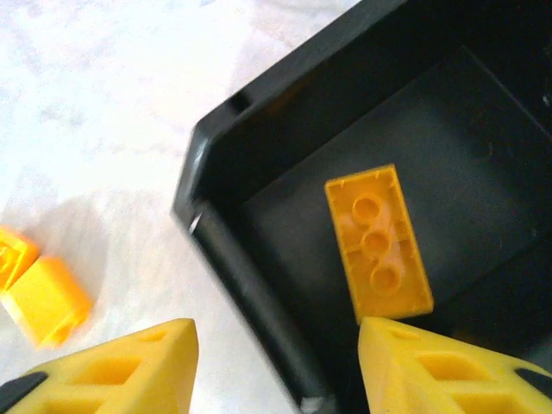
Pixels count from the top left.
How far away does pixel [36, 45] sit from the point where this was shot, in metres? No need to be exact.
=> 0.23 metres.
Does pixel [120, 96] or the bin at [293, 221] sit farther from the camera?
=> Pixel [120, 96].
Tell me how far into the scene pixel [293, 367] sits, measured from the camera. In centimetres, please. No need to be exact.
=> 14 centimetres.
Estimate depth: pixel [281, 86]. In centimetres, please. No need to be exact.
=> 11 centimetres.
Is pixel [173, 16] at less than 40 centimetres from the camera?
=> Yep.
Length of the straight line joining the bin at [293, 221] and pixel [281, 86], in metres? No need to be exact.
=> 0.08 metres.
